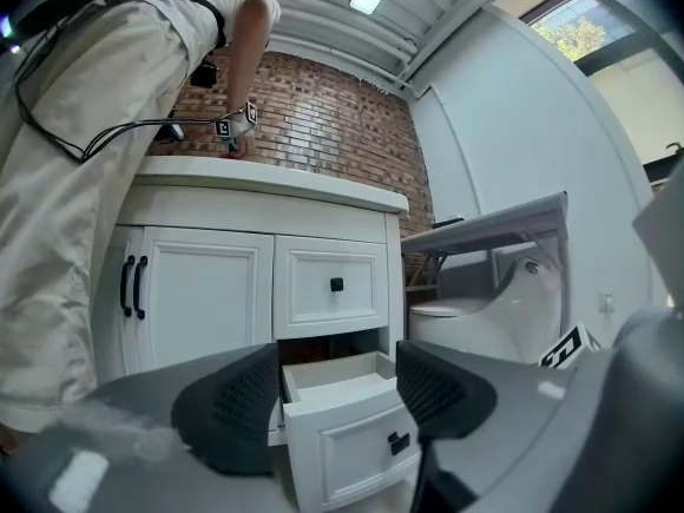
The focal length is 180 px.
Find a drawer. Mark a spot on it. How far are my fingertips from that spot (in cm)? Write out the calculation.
Where the fingertips would meet: at (344, 332), depth ≈ 11.0 cm
Drawer: at (328, 285), depth ≈ 39.9 cm
Forward = object depth - fingertip depth = 39.9 - 11.0 = 28.9 cm
Right of the fingertips ≈ -1.7 cm
Down from the fingertips ≈ 2.8 cm
Total distance = √(forward² + right² + down²) = √(28.9² + (-1.7)² + 2.8²) = 29.1 cm
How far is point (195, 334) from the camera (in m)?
0.281
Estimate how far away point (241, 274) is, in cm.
33.6
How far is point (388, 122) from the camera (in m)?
1.228
